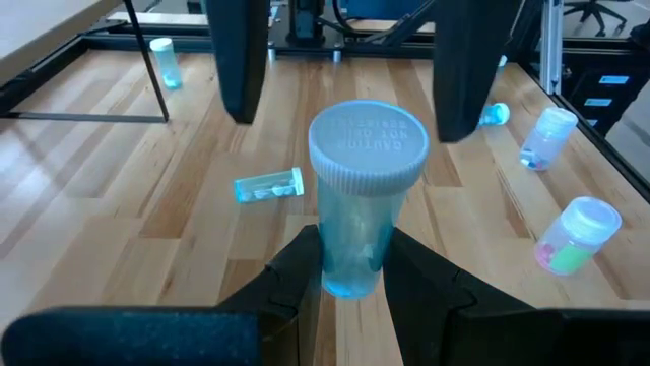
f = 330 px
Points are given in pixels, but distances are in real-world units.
1. How far do you reckon the spot at x=502, y=221 is from the spot at x=442, y=319?
0.280 metres.
2. How much extra distance from the camera does the spot at x=508, y=245 have compared with the spot at x=442, y=319?
0.223 metres.
3. How far away does the spot at x=431, y=51 sit from the point where this was shot?
0.544 metres.
4. Does the spot at x=360, y=147 appear closer to the camera than the spot at x=164, y=109 in this picture? Return a boolean.
True
